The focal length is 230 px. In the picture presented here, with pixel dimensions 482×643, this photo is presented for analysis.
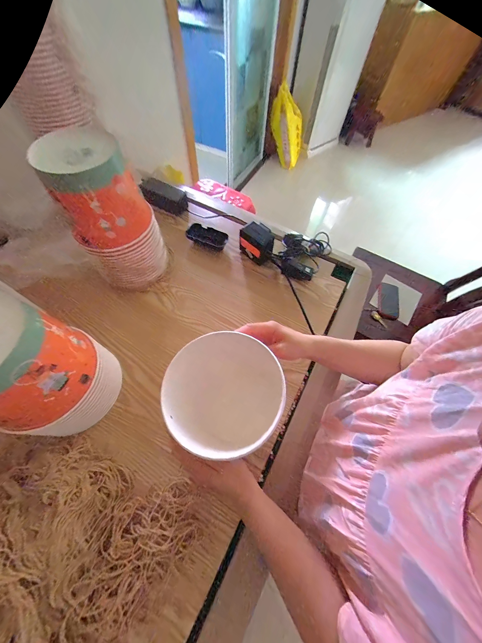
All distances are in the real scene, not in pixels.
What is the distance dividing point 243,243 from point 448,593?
58.2 cm

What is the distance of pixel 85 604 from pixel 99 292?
49.3 cm

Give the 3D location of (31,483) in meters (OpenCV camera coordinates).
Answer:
(-0.299, 0.232, 0.333)

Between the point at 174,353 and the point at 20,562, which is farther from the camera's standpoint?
the point at 174,353

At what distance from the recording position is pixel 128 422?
41.1 centimetres

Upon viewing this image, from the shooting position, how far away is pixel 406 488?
23.7cm

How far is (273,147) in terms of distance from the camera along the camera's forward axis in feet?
6.89

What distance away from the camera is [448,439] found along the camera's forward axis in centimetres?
22.3

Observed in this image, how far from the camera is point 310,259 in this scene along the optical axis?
1.871ft

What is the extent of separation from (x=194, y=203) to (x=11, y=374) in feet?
2.02

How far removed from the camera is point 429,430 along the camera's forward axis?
242 millimetres

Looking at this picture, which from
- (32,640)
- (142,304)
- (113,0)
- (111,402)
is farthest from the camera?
(113,0)

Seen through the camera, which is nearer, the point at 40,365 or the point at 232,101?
the point at 40,365

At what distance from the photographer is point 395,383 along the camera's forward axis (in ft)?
1.12

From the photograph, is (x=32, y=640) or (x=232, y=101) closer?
(x=32, y=640)

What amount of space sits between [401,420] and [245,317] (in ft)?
1.09

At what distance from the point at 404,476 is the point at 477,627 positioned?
0.321 ft

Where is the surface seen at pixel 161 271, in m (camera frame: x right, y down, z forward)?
(-0.188, -0.118, 0.550)

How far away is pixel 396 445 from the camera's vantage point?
26.6cm

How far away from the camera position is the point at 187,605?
30.5 centimetres

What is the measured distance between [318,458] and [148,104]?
1.53 meters

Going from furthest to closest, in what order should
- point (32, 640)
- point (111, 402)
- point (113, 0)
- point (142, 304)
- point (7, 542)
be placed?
point (113, 0)
point (142, 304)
point (111, 402)
point (7, 542)
point (32, 640)

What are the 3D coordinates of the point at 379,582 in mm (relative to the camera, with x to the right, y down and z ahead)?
(132, 248, 221)
